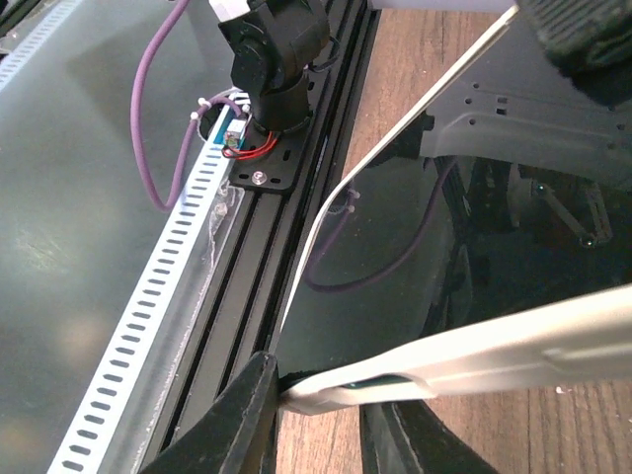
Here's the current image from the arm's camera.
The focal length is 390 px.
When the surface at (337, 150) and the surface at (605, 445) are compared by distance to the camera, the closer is the surface at (605, 445).
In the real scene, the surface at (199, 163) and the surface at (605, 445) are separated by 43.3 cm, point to point.
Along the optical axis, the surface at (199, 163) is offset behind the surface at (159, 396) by 12.0 cm.
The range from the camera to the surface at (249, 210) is 39.3 cm.
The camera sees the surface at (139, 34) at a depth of 56.7 cm.
